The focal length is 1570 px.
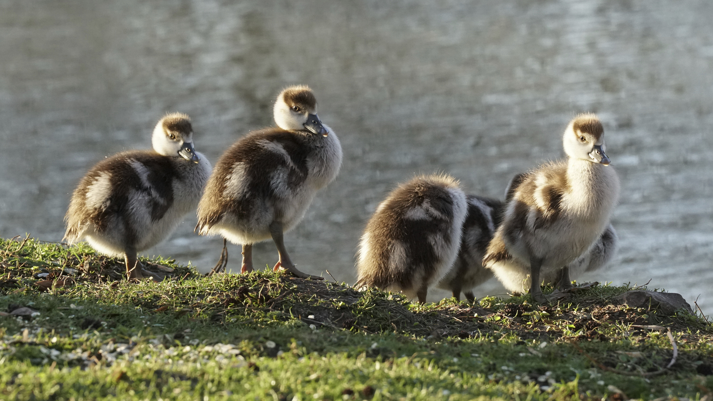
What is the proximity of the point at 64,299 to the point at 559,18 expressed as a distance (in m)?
48.9

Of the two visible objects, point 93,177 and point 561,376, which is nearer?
point 561,376

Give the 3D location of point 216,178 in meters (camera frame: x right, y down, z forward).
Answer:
(-1.32, -0.21, 14.77)

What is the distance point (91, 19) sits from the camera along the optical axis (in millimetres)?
63125

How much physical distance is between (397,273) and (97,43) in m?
42.8

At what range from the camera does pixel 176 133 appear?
53.7 ft

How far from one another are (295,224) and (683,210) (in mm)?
12928

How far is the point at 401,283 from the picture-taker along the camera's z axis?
51.4ft

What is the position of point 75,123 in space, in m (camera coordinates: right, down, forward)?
(-7.03, -1.92, 39.25)

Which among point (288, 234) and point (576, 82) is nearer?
point (288, 234)

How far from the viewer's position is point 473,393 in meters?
9.52

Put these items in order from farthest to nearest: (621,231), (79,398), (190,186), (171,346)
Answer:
(621,231), (190,186), (171,346), (79,398)

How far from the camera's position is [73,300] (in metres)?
12.6

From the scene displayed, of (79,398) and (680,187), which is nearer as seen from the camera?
(79,398)

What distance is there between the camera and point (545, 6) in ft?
208

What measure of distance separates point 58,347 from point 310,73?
122ft

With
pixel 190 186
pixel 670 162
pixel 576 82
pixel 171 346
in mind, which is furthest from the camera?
pixel 576 82

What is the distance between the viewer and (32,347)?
10.3 meters

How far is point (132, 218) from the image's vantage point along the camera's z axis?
15375mm

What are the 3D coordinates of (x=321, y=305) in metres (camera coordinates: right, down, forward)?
(-0.29, 0.87, 12.95)

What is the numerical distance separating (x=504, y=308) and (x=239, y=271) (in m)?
10.9

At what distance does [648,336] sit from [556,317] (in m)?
1.37

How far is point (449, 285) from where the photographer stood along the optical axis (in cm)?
1803
